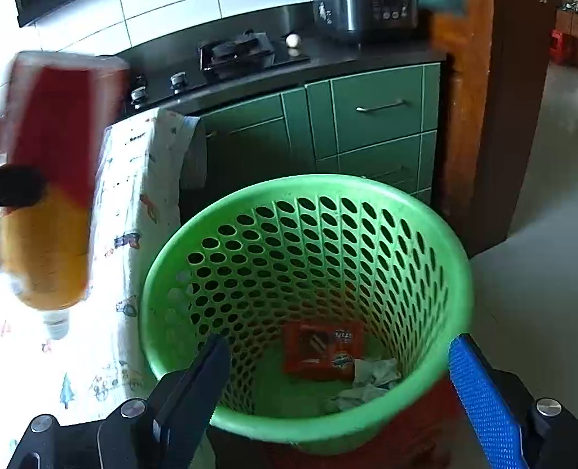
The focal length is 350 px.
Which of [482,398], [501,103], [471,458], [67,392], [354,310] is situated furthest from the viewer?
[501,103]

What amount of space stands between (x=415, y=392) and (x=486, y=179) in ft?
3.198

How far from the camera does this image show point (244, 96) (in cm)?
73.8

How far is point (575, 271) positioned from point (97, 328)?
1.521m

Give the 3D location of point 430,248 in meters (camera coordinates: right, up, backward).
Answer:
(0.126, -0.012, -0.292)

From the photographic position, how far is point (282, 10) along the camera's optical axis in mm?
1055

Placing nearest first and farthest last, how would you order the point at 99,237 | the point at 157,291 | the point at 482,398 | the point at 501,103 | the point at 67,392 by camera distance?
the point at 482,398 < the point at 67,392 < the point at 157,291 < the point at 99,237 < the point at 501,103

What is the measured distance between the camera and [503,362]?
0.873 meters

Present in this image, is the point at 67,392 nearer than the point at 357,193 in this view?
Yes

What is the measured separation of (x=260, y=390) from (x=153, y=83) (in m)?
0.891

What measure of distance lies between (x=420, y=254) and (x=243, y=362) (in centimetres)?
26.3

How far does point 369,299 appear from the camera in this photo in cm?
41.9

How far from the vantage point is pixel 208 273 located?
360mm

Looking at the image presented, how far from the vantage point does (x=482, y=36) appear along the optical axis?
0.664m

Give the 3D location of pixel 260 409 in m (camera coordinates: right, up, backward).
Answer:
(-0.044, -0.228, -0.416)

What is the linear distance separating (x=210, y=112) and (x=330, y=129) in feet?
0.987

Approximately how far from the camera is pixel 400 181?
1.006 meters

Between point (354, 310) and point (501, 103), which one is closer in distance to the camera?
point (354, 310)

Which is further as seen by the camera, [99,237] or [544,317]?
[544,317]

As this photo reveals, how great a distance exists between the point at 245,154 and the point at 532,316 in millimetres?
1062

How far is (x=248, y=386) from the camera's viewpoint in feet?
1.387

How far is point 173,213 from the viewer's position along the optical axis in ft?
1.570

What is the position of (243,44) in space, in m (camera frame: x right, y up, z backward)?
(-0.141, 0.523, -0.855)
